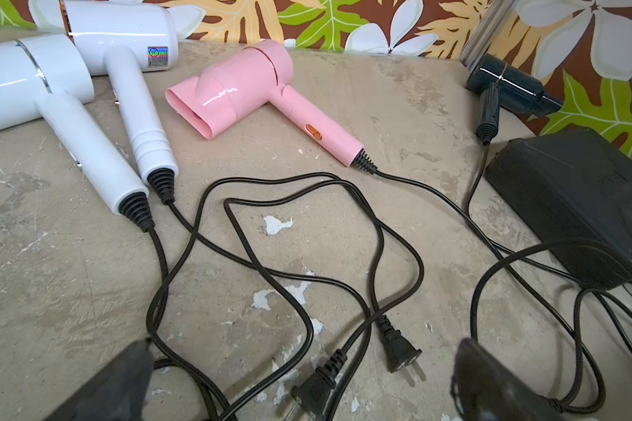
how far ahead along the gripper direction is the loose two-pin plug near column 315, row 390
The along-axis distance from the fingertips to the loose two-pin plug near column 315, row 390 works out to 7.5 centimetres.

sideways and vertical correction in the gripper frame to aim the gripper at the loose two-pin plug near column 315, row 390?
To line the gripper up with the loose two-pin plug near column 315, row 390 in its own frame, it should move 0.7 centimetres to the right and 13.7 centimetres down.

